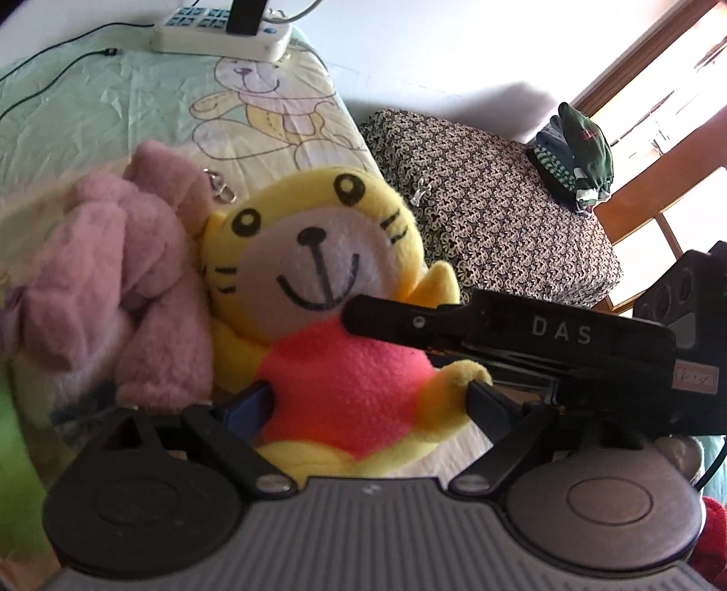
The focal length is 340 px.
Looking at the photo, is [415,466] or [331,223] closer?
[331,223]

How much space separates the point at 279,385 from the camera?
0.429 feet

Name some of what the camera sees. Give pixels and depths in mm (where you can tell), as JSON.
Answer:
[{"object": "yellow tiger plush", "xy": [317, 291], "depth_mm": 138}, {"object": "side table", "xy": [491, 204], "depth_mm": 603}, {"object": "white power strip", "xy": [223, 33], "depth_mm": 248}, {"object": "pink plush", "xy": [127, 291]}]

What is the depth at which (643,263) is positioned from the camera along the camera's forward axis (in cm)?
91.1

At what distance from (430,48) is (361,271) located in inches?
24.31

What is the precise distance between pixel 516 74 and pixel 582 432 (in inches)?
34.48

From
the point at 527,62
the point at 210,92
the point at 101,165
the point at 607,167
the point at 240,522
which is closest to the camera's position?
the point at 240,522

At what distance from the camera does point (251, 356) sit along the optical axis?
142 mm

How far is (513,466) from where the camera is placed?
6.6 cm

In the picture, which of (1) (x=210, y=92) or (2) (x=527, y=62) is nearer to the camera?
(1) (x=210, y=92)

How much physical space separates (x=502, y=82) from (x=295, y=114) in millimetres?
657

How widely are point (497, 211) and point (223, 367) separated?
586 mm

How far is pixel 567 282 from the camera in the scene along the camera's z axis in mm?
638

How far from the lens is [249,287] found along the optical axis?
138 mm

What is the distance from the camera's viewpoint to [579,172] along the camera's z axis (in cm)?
70.8

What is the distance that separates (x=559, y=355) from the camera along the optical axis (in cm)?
8.8

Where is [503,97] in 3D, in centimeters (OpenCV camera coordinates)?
(33.4, -53.4, 72.3)

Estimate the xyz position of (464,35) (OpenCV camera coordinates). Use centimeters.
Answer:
(17.7, -52.7, 49.8)
